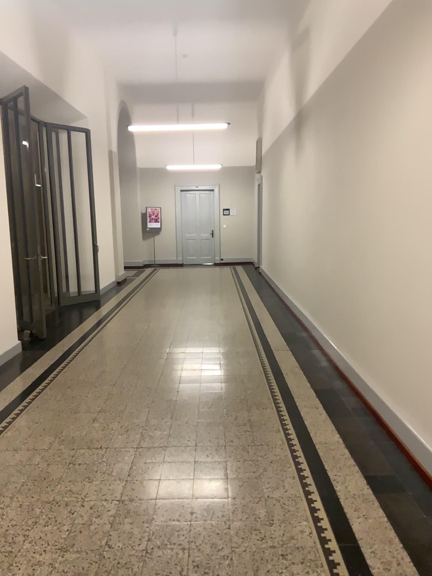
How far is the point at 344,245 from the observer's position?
4602 millimetres

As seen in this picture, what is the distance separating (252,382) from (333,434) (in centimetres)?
115

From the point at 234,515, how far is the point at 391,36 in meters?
3.26

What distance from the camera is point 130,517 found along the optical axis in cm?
246

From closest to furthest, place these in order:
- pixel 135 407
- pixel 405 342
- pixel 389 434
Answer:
1. pixel 405 342
2. pixel 389 434
3. pixel 135 407

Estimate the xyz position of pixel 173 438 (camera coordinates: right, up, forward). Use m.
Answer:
(-0.29, -1.10, 3.33)

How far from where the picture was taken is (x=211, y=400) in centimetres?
399

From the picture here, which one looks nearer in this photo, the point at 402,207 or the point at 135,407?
the point at 402,207

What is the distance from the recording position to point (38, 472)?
2918 millimetres

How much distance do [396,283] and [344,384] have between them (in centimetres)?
142

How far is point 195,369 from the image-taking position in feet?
15.6

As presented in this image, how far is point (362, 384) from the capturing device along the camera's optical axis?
13.2 feet

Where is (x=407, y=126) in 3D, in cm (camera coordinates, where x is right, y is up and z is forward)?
(123, 100, 306)

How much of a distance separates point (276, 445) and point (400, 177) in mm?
1971

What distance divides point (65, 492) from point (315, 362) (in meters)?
2.99

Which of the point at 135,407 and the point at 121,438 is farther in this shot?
the point at 135,407

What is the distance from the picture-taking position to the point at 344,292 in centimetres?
463

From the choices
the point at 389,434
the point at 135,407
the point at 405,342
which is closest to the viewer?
the point at 405,342

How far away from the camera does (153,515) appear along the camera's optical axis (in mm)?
2482

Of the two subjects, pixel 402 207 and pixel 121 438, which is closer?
pixel 402 207

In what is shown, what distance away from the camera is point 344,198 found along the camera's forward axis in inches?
181

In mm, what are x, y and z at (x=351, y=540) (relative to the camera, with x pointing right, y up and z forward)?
(651, -1237, 2281)

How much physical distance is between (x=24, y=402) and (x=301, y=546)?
2633 millimetres
